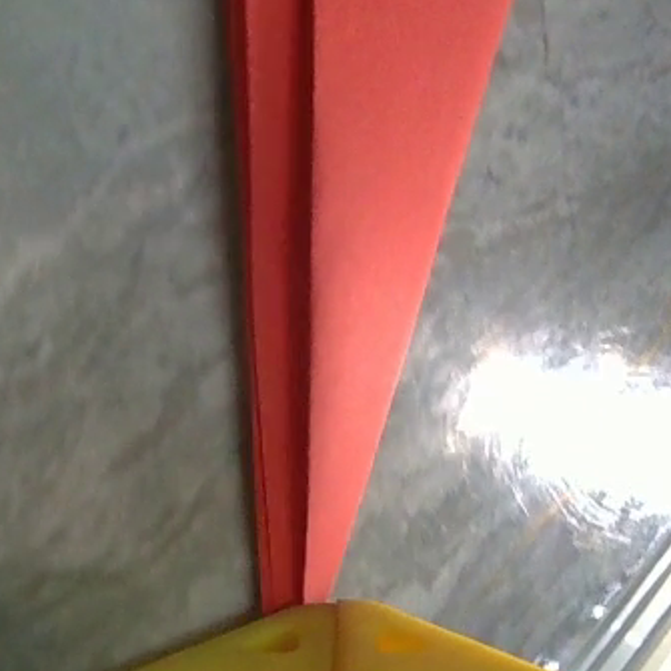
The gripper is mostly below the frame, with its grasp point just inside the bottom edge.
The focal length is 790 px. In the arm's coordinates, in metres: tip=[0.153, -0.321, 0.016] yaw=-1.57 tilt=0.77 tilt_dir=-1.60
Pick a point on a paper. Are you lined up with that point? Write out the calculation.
Paper: at (391, 169)
Going straight down, the gripper lands at: (301, 621)
Offset right in the picture ≈ 0.012 m
Offset up in the picture ≈ 0.054 m
Picture right, in the arm's axes = (cos(yaw), sin(yaw)) = (cos(-1.57), sin(-1.57)) = (0.001, -1.000)
Picture up, in the arm's axes = (-sin(yaw), cos(yaw)) = (1.000, 0.001)
Move = offset right × picture right + offset up × picture up = 0.012 × (0.001, -1.000) + 0.054 × (1.000, 0.001) = (0.054, -0.012) m
Target = tip + move = (0.153, -0.321) + (0.054, -0.012) = (0.207, -0.333) m
Distance to move = √(0.054² + (-0.012)²) = 0.055 m
Lined up (within 0.02 m)? 0.055 ≥ 0.02, so no
